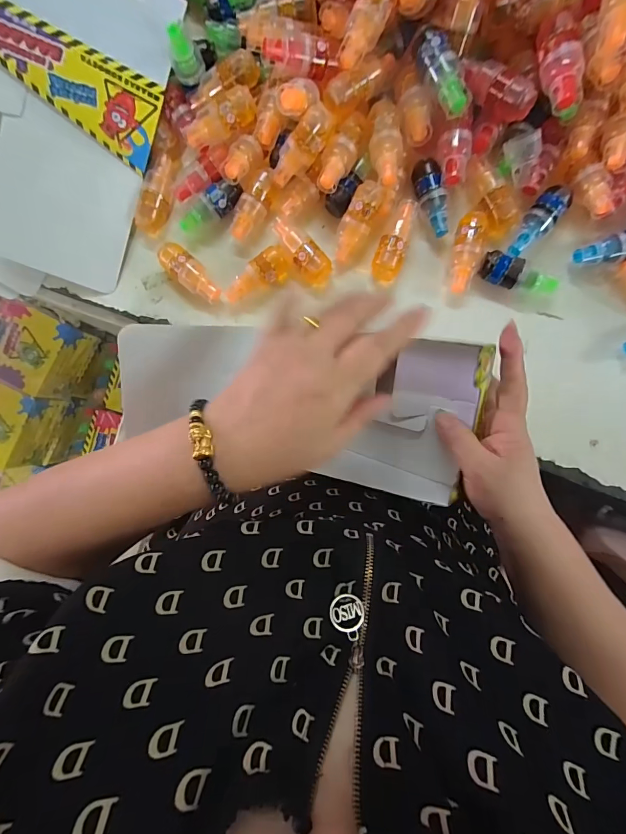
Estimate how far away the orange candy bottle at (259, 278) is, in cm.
41.2
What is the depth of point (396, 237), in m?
0.389
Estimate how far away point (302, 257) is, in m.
0.395
